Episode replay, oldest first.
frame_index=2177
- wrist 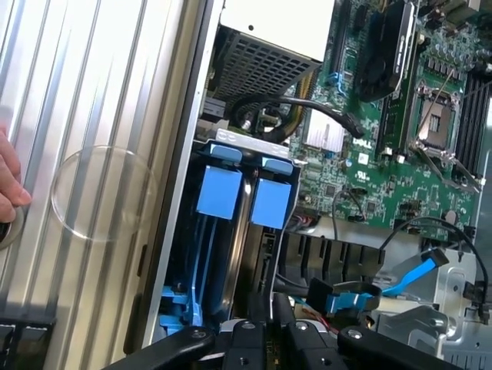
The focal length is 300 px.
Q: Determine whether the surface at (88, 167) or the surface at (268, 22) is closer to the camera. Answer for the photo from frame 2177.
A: the surface at (268, 22)
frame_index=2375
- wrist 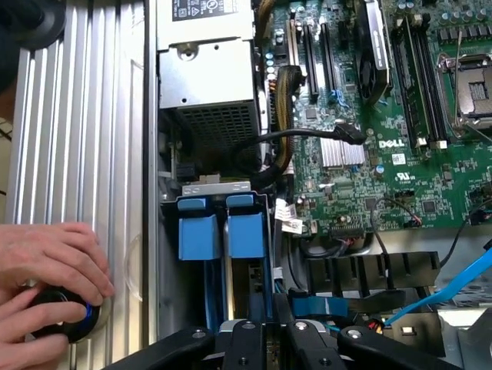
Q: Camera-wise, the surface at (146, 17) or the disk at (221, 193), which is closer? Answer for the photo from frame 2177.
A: the disk at (221, 193)
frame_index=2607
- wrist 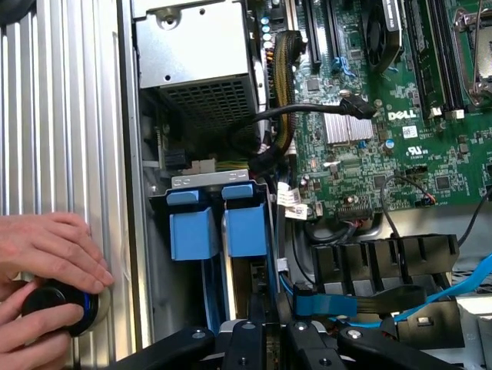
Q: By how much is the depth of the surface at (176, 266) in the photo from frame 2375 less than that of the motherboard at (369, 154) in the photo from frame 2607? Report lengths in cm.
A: 8.4 cm
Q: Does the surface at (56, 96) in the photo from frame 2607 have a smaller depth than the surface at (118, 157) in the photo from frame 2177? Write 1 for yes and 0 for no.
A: 0
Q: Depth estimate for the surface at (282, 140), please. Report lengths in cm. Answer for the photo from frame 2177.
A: about 25.3 cm
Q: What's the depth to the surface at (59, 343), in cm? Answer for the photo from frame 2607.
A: about 26.8 cm
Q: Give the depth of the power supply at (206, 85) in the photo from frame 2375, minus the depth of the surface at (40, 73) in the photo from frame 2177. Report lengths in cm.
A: -8.3 cm
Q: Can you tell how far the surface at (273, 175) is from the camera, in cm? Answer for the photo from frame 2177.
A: about 18.2 cm
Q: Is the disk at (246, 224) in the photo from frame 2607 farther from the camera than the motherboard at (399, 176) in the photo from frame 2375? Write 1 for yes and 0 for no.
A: 0
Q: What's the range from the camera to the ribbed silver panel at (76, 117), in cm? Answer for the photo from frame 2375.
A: about 39.8 cm
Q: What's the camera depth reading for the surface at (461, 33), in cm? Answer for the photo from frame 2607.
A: about 30.1 cm
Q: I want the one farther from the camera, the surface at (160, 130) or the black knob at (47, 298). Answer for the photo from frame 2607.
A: the black knob at (47, 298)
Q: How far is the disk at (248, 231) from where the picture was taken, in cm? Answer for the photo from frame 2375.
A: about 18.8 cm
